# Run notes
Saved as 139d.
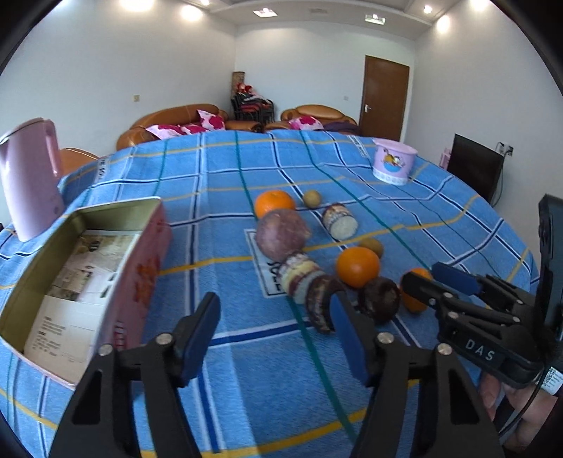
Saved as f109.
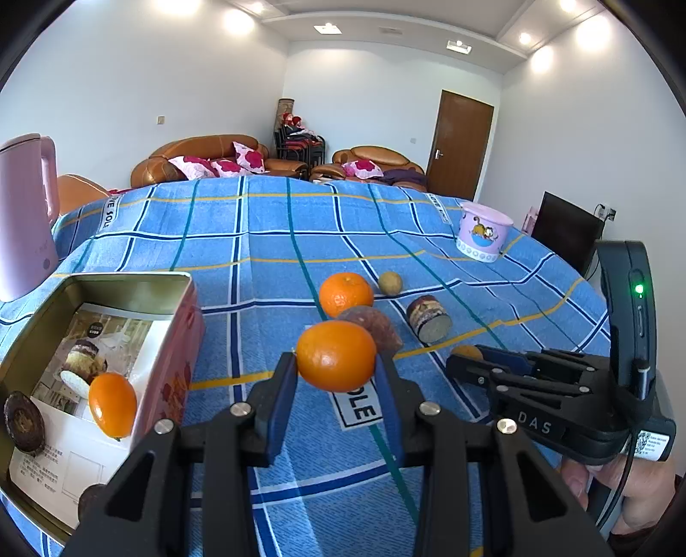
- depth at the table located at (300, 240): 35.0 centimeters
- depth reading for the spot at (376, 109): 332.2 centimeters
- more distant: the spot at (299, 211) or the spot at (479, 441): the spot at (299, 211)
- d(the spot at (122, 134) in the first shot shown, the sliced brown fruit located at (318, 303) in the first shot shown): 277.1 centimeters
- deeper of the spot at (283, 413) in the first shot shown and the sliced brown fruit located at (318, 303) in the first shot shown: the sliced brown fruit located at (318, 303) in the first shot shown
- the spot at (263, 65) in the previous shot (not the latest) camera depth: 318.8 centimeters
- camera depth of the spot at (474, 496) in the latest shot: 10.1 centimeters
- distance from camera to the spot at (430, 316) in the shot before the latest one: 14.7 centimeters
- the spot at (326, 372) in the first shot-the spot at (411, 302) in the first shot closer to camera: the spot at (326, 372) in the first shot
